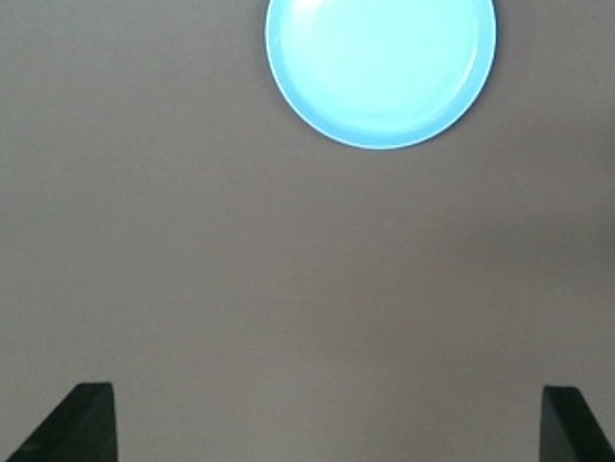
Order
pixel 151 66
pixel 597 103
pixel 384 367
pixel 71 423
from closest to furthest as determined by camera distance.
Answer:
pixel 71 423
pixel 597 103
pixel 151 66
pixel 384 367

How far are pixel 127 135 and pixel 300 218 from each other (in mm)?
167

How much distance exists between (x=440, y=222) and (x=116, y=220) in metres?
0.285

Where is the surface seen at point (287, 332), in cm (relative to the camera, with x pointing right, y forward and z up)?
(-1.6, 66.2, -8.9)

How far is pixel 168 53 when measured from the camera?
612 mm

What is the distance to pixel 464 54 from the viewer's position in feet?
1.866

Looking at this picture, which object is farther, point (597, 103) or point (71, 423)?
point (597, 103)

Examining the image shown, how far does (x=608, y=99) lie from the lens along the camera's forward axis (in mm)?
569

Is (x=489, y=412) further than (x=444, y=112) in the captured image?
Yes

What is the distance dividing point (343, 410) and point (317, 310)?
98mm

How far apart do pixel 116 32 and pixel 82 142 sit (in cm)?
10.1

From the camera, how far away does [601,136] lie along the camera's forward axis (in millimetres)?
578

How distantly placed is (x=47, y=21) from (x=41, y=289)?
0.240m

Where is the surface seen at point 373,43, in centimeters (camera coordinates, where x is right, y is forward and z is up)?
(5.4, 57.9, 15.4)

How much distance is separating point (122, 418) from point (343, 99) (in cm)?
36.3

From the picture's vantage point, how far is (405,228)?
622 millimetres

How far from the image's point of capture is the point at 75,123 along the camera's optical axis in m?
0.640

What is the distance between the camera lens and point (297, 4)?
0.577m

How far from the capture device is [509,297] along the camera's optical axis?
0.625 metres

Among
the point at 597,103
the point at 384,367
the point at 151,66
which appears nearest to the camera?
the point at 597,103

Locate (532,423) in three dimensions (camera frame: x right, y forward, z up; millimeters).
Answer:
(202, 653, -172)

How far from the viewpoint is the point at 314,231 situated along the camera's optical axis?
635mm

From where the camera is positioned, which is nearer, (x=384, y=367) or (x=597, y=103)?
(x=597, y=103)
